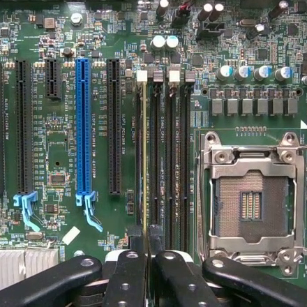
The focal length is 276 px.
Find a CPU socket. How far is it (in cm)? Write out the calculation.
Pixel: (251, 206)
Edge pixels: (197, 204), (303, 204)
Span in pixels = 303 - 197 = 106 px
Real span ≈ 7.5 cm
Distance = focal length * real span / span in pixels = 276 * 7.5 / 106 = 19.5 cm
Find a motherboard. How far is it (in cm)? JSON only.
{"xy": [63, 111], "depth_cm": 19.0}
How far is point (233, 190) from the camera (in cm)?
18.9
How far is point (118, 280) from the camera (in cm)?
8.7
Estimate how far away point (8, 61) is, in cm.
18.8
